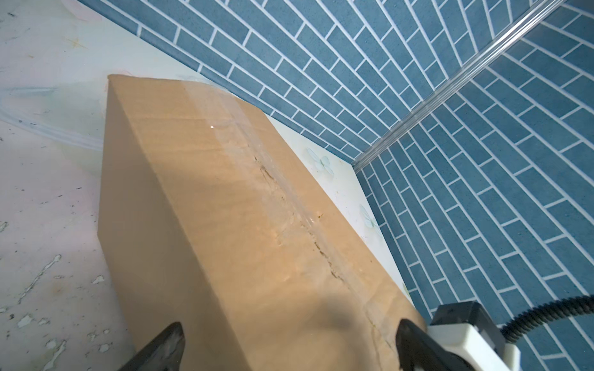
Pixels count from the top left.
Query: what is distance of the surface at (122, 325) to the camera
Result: 18.5 cm
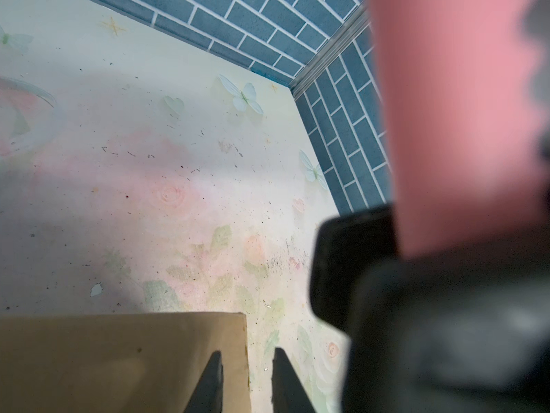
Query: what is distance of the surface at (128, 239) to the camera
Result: 24.6 cm
